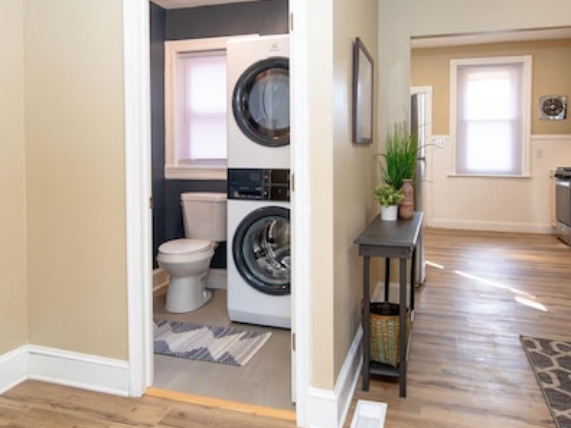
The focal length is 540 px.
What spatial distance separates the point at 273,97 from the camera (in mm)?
3643

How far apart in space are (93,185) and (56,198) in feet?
0.73

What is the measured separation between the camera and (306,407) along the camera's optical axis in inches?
96.2

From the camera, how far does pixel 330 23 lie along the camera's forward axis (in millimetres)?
2263

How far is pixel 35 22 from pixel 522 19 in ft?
11.0

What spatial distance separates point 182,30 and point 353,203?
2515 mm

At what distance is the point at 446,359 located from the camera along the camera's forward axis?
11.0 ft

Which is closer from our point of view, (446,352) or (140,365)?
(140,365)

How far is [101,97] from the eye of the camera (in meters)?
2.53

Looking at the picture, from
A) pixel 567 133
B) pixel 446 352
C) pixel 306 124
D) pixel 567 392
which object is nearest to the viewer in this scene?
pixel 306 124

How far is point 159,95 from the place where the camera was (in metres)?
4.52

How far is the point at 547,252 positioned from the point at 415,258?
8.91 feet

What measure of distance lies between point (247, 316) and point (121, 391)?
1.26 metres

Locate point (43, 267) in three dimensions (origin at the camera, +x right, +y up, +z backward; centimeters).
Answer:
(-125, -28, -270)

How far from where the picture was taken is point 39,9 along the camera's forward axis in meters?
2.56

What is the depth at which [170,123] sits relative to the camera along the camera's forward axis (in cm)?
465

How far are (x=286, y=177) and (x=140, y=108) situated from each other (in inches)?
51.5

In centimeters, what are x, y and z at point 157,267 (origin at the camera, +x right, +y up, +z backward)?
(-108, -45, -452)

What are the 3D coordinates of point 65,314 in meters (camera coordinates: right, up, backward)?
(-1.13, -0.52, -2.70)

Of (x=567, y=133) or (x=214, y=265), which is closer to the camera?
(x=214, y=265)

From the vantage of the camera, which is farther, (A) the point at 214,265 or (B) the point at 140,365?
(A) the point at 214,265

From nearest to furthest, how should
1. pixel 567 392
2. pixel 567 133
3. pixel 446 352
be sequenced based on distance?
pixel 567 392
pixel 446 352
pixel 567 133

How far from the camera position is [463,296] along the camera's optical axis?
4781mm
